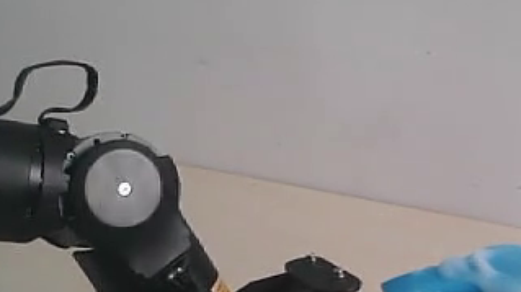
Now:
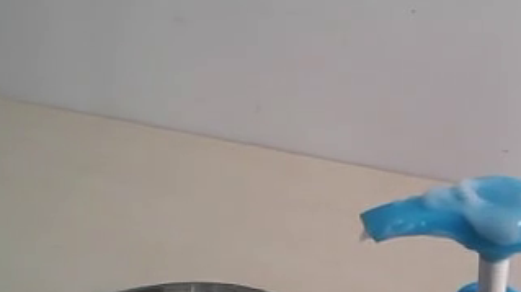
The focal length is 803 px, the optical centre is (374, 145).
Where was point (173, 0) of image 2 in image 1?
[196, 45]
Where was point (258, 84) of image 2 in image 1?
[278, 124]
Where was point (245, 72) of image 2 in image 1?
[265, 113]
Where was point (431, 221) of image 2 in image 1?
[448, 291]
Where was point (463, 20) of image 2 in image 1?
[475, 63]
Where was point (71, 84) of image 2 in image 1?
[96, 124]
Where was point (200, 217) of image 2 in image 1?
[222, 256]
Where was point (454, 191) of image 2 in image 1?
[469, 260]
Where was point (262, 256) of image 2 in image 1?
out of view
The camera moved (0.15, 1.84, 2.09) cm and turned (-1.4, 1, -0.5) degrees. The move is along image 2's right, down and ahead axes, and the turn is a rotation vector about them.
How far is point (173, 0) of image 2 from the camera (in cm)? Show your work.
Match in image 1: (196, 45)
Lens distortion: small
Corrected for the turn = (196, 45) rotated by (1.4, -1, 0.5) degrees = (182, 23)
Parallax in y = 23 - 0 = 23 px
Pixels from centre = 23 - 145 = -122 px
Depth = (focal length * move down - pixels from centre * move ahead) / parallax = (803 * 1.84 - (-122) * 2.09) / 23 = (1477.52 - (-254.98)) / 23 = 1732.5 / 23 = 75.3 cm
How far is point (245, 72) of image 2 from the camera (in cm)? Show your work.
Match in image 1: (265, 113)
Lens distortion: small
Corrected for the turn = (265, 113) rotated by (1.4, -1, 0.5) degrees = (251, 92)
Parallax in y = 92 - 72 = 20 px
Pixels from centre = 92 - 145 = -53 px
Depth = (focal length * move down - pixels from centre * move ahead) / parallax = (803 * 1.84 - (-53) * 2.09) / 20 = (1477.52 - (-110.77)) / 20 = 1588.29 / 20 = 79.4 cm
